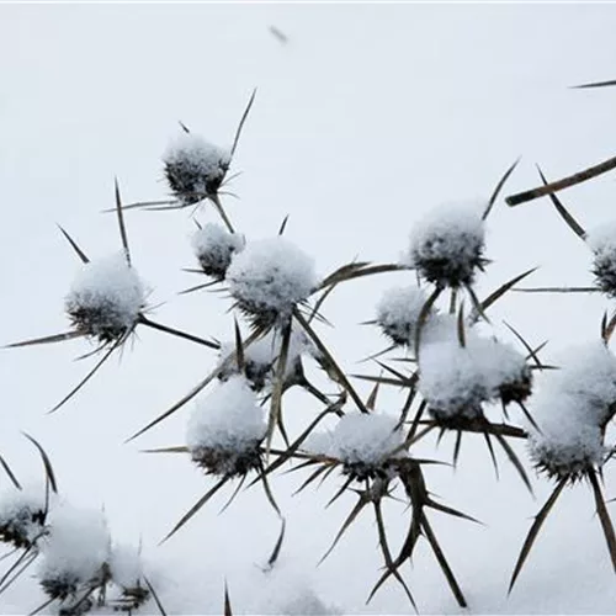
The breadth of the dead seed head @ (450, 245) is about 2.5 cm.
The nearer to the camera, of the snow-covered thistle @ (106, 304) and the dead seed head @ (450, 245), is the dead seed head.
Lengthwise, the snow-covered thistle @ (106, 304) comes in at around 8.2 cm.
